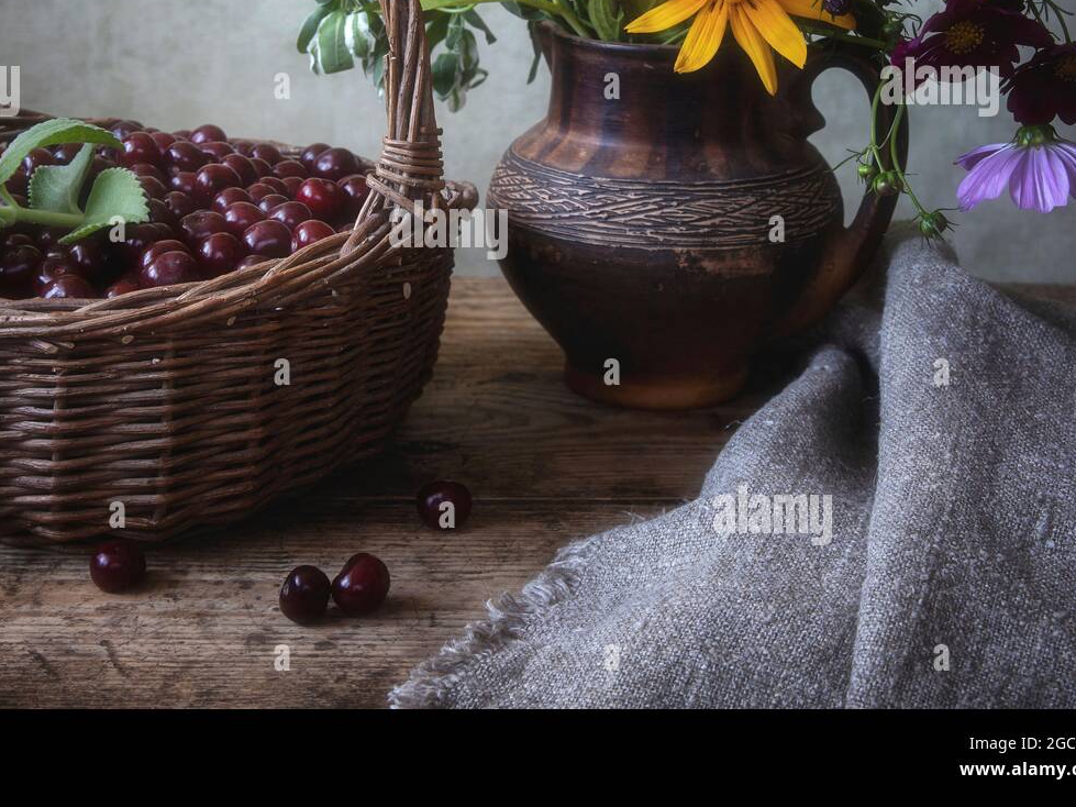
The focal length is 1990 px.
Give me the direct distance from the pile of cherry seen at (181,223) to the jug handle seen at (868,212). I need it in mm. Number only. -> 285
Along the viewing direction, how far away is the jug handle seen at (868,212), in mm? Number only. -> 831
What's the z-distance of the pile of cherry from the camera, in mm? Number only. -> 773
